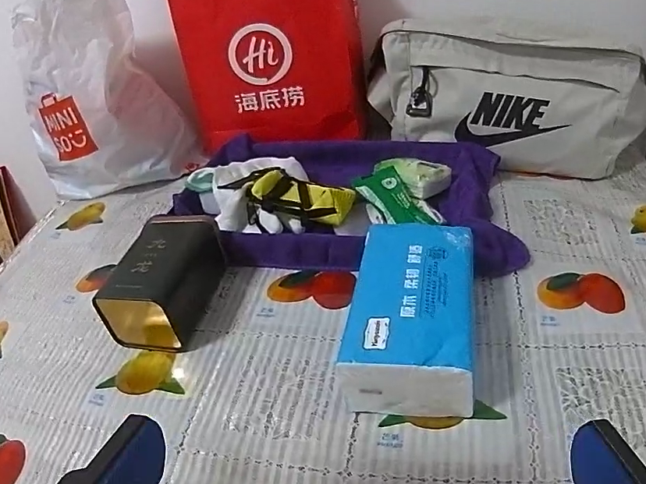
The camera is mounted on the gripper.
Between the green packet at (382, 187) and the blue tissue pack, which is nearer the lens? blue tissue pack
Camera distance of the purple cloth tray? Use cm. 60.2
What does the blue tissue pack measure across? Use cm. 8.4
